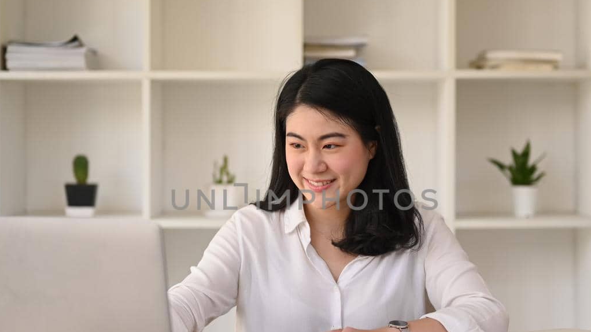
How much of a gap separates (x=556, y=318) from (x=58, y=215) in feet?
6.34

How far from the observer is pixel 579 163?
306 cm

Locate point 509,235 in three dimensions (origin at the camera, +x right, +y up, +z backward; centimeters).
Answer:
(83, -27, -312)

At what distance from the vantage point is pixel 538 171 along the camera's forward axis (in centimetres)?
311

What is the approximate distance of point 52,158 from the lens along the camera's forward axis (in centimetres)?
313

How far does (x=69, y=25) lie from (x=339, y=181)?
164 centimetres

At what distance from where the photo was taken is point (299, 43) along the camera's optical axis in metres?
2.74

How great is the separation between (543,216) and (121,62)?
167cm

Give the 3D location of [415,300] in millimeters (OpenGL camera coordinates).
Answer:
(302, -338, -2025)

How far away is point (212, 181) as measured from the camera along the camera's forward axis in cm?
312

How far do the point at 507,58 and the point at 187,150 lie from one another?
48.4 inches

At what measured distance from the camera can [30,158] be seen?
313cm

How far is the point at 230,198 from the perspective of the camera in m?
2.94

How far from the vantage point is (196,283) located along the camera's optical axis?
1914 mm

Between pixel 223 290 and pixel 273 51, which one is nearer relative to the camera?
pixel 223 290

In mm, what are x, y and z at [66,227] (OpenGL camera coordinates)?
(-323, -87, -1144)

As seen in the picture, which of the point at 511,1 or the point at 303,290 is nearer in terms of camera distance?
the point at 303,290

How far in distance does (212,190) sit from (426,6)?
1069 millimetres

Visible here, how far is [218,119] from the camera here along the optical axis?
3.12m

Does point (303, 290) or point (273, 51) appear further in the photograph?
point (273, 51)

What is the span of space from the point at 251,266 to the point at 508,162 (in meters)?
1.44
